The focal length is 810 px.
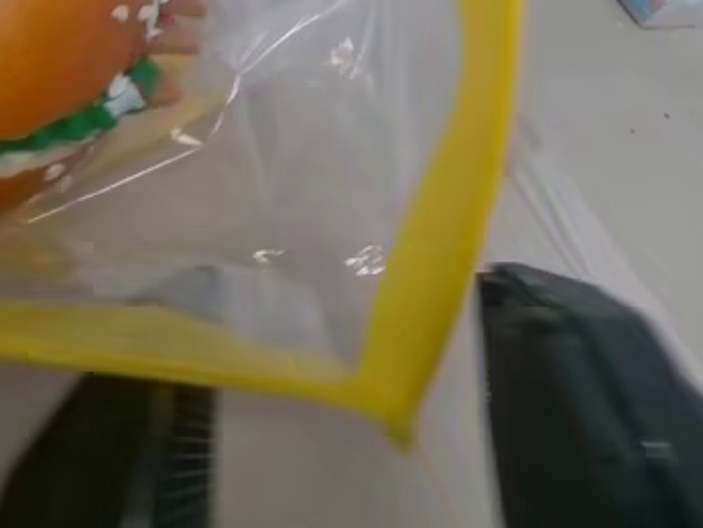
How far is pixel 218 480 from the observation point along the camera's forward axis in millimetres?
86

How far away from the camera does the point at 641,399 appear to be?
2.74 inches

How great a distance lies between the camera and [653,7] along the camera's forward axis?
0.373 meters

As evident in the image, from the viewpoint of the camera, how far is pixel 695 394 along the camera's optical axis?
2.85 inches

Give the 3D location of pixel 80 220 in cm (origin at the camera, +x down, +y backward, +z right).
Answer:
(-0.7, -12.1, -4.2)

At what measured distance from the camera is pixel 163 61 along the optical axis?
0.476 feet

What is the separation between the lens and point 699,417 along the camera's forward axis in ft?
0.229

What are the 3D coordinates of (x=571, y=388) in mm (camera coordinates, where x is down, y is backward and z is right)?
(11, -72, 19)

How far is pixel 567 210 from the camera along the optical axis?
0.736 ft

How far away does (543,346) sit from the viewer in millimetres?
78

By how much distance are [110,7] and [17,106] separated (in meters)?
0.020

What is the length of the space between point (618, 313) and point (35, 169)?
74 mm

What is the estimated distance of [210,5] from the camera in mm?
168

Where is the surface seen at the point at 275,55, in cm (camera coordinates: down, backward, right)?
(-4.4, -16.8, -1.6)
